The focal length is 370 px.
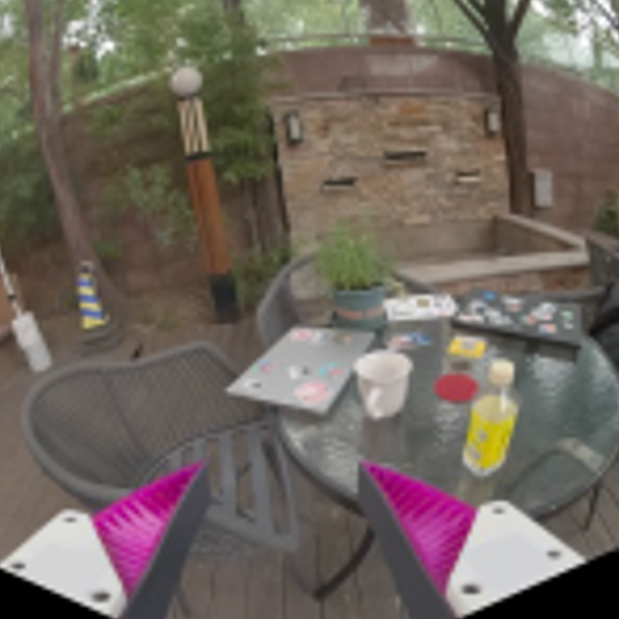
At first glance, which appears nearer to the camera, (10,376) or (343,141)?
(10,376)

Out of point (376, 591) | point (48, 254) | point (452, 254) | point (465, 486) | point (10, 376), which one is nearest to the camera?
point (465, 486)

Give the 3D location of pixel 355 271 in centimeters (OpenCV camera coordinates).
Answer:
(11.3, -9.3, 89.1)

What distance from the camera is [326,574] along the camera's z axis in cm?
104.0

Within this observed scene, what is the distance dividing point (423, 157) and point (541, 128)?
161.9 centimetres

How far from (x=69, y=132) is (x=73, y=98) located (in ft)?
1.16

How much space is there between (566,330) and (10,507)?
2.36 metres

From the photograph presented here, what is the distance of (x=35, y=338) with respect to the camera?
243.4 cm

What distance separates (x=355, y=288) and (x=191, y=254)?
2716 mm

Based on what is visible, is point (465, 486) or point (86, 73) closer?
point (465, 486)

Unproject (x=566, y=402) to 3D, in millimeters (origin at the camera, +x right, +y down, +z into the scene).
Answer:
(481, 165, 541)

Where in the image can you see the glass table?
(406, 452)

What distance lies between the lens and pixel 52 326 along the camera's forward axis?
3225mm

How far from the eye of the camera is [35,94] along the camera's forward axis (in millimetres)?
2115

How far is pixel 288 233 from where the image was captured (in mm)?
3585

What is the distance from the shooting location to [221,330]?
3.06 meters

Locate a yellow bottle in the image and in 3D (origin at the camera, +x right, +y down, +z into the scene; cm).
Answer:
(490, 418), at (23.2, 13.6, 41.2)

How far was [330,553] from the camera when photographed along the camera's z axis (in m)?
1.12

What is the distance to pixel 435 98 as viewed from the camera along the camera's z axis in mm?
3194
